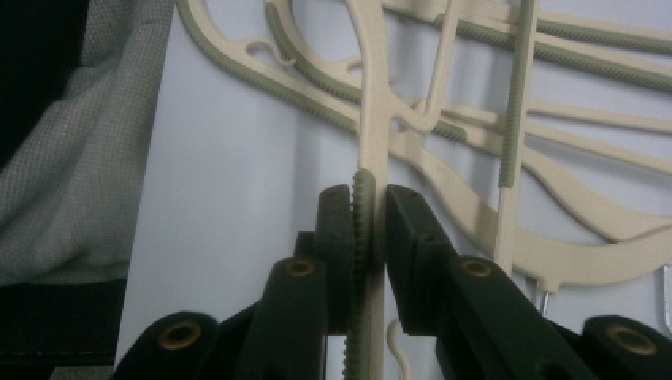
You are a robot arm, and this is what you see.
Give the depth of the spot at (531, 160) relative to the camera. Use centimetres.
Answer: The spot at (531, 160) sits about 16.8 centimetres away.
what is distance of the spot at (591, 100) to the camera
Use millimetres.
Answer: Looks like 182 millimetres.
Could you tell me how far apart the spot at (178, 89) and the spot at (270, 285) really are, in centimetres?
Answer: Best guess: 13.6 centimetres.
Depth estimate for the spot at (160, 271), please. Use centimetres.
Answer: Roughly 14.8 centimetres.
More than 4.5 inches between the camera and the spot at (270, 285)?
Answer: No.
